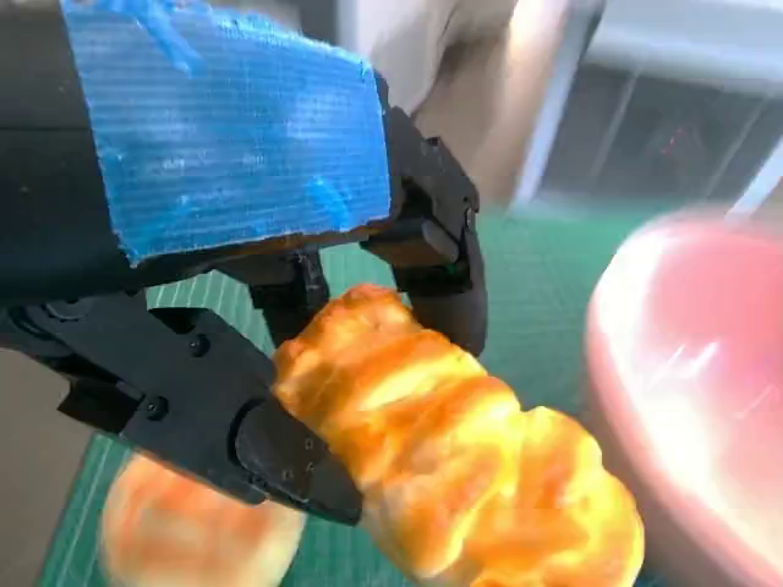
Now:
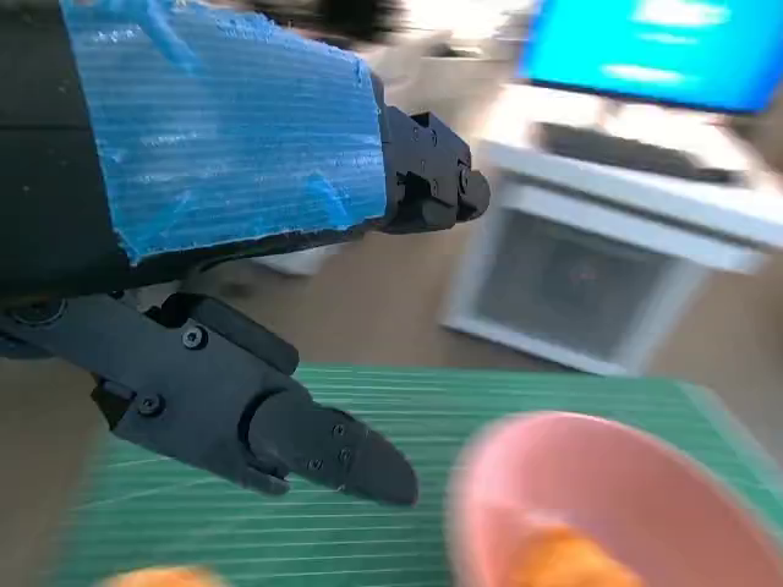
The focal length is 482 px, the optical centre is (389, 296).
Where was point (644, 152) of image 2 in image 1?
out of view
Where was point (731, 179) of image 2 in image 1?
out of view
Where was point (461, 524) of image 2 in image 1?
[594, 362]
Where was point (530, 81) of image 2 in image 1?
out of view
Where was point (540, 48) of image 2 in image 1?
out of view
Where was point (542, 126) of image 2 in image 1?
out of view
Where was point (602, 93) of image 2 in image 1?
out of view
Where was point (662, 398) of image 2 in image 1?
out of view
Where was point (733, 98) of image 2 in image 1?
out of view
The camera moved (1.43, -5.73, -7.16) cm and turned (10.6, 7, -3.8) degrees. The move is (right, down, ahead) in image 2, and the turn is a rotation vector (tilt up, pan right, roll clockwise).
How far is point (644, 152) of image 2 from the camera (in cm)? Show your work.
Match in image 1: out of view, so can't triangulate
Depth: about 101.6 cm
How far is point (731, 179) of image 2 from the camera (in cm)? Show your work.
Match in image 1: out of view, so can't triangulate
Depth: about 102.6 cm
